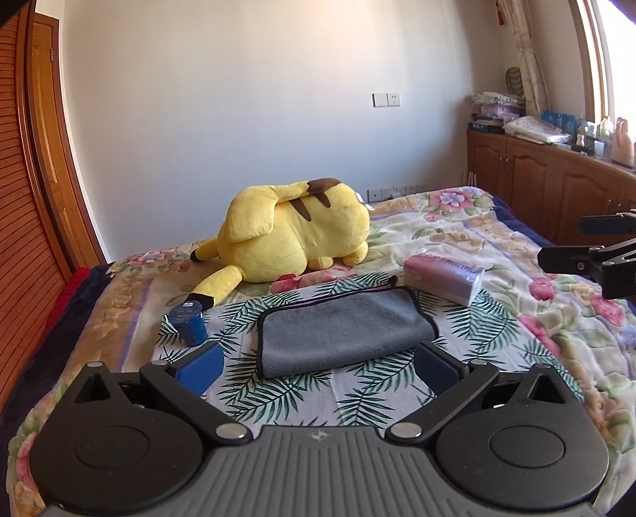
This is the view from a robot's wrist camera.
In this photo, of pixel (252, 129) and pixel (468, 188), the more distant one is pixel (252, 129).
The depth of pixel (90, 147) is one hundred twenty-five centimetres.
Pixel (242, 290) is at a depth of sixty-eight centimetres.
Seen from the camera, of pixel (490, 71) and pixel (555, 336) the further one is pixel (490, 71).
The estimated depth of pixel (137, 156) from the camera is one hundred thirty-eight centimetres.
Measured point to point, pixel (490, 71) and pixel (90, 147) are two hundred sixty-six centimetres apart.
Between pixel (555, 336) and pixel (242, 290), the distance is sixty-nine centimetres.
